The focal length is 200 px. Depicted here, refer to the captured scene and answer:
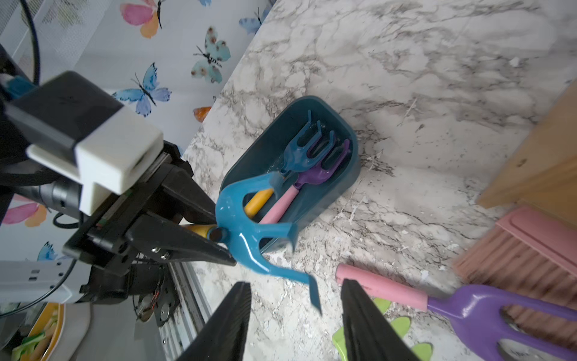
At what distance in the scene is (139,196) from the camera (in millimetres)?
143

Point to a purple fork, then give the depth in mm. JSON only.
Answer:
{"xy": [315, 175], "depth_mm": 327}

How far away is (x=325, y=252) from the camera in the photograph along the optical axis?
12.00 inches

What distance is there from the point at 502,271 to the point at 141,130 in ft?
1.038

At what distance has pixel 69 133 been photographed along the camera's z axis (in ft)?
0.249

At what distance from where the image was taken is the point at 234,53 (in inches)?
26.72

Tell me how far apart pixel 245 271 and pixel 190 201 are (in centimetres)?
26.2

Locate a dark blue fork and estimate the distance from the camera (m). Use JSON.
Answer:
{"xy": [293, 156], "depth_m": 0.348}

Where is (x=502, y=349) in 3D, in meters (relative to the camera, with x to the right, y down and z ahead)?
(0.203, 0.152, 0.192)

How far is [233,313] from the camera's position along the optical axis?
0.072 meters

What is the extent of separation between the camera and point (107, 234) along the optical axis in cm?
12.8

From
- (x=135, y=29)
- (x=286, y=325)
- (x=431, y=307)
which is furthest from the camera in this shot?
(x=135, y=29)

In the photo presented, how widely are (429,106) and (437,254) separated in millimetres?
186

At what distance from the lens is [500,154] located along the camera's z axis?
0.752 ft

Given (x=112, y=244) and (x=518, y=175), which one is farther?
(x=518, y=175)

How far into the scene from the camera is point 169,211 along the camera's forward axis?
0.162 m

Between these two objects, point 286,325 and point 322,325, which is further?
point 286,325

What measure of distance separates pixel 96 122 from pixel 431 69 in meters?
0.383

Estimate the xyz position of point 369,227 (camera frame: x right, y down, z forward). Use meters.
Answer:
(0.111, 0.063, 0.281)
